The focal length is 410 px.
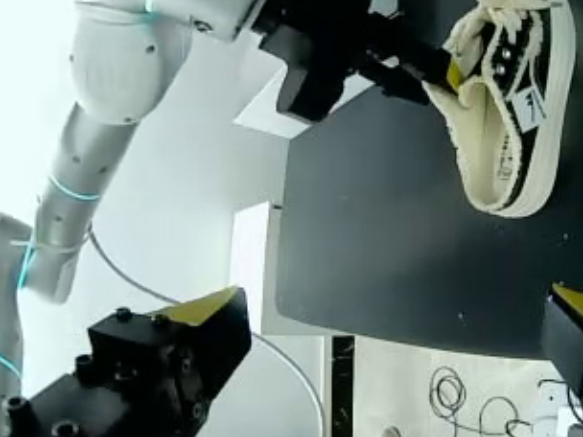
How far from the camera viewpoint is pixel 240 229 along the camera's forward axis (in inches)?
63.98

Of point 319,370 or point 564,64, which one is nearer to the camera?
point 564,64

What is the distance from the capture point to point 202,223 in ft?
5.527

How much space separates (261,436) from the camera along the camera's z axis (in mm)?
1723

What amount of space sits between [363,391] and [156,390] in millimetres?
1890

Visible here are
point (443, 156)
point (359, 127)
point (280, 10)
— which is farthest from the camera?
point (359, 127)

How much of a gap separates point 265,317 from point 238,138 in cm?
80.7

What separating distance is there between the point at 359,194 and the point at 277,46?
1.110 ft

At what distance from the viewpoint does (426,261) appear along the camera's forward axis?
17.74 inches

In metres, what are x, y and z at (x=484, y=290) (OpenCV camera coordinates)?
(0.186, 0.077, 0.366)

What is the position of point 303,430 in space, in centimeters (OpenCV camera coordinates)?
(-0.2, 104.4, 181.0)

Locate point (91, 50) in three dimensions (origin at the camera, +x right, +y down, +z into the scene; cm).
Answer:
(-16.6, -11.9, 27.2)

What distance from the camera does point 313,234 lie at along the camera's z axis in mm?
721

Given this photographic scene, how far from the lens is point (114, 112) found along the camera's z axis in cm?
30.4

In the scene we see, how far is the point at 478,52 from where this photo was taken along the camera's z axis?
1.050 ft

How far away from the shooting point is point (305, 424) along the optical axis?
71.52 inches

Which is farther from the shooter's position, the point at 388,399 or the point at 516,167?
the point at 388,399

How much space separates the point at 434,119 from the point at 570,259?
0.838 feet

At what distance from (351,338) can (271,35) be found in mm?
1759

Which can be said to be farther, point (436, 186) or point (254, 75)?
point (254, 75)

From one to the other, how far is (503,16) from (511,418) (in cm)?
121.8

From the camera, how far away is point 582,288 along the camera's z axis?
0.872 ft

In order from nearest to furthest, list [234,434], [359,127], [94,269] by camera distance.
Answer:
[359,127] < [94,269] < [234,434]
